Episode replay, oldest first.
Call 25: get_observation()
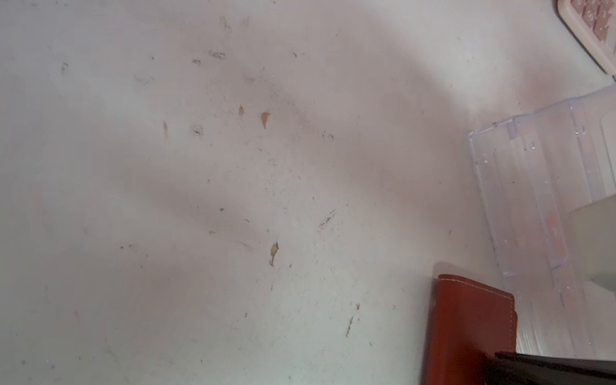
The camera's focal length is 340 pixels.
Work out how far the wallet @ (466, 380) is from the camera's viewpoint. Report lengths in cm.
19.1 centimetres
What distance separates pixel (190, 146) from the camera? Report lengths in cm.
15.6 centimetres
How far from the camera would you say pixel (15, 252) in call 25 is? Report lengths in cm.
11.8 centimetres
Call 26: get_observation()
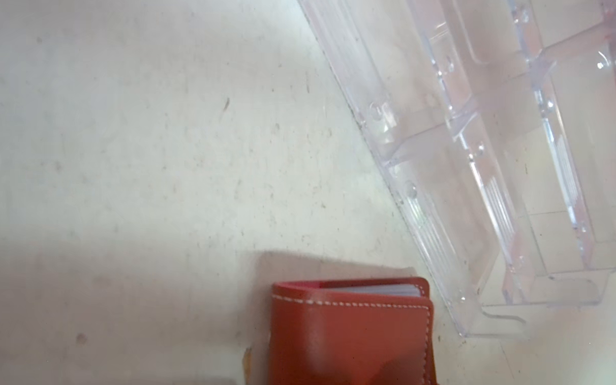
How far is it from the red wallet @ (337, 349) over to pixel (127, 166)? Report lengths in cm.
7.0 centimetres
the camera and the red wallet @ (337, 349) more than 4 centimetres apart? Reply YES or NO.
YES
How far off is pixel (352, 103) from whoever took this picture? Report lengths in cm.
13.6 centimetres
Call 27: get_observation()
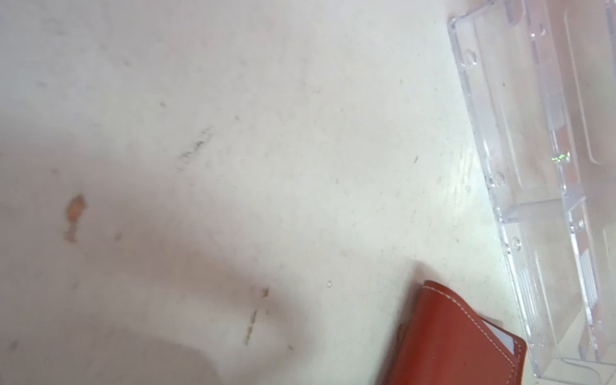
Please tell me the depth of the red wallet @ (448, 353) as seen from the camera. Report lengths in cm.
13.3 centimetres
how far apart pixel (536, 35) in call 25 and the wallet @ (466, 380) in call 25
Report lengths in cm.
30.4 centimetres
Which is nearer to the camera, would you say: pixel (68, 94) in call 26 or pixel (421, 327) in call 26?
pixel (68, 94) in call 26
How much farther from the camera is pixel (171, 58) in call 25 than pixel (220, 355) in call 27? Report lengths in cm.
6.3 centimetres
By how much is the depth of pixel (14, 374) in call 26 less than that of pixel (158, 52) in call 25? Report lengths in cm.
9.5 centimetres
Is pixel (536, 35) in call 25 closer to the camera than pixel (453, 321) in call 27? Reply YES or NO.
NO
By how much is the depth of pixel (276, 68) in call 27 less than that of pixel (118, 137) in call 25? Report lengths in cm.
2.5 centimetres
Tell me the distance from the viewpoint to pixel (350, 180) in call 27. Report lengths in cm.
13.0 centimetres
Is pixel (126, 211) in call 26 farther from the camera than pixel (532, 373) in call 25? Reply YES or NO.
NO
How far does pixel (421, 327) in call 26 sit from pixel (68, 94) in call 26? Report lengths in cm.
12.1 centimetres
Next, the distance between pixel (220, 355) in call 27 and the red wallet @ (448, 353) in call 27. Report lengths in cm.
9.2 centimetres
